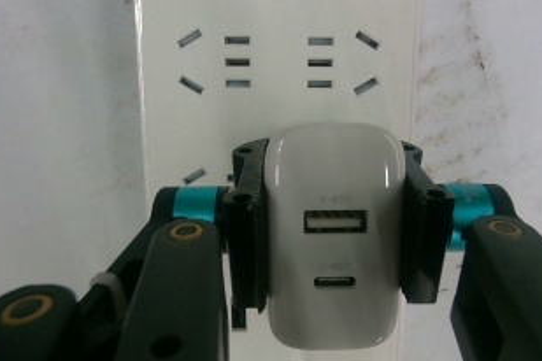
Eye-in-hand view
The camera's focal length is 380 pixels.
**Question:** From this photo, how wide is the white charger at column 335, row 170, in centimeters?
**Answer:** 3.2 centimeters

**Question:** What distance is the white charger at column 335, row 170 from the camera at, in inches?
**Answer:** 3.6 inches

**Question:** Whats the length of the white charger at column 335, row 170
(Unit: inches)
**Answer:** 2.3 inches

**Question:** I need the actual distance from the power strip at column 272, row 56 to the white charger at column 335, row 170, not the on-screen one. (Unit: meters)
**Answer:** 0.047 meters

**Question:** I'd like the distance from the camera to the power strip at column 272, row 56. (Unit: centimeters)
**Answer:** 11.6 centimeters

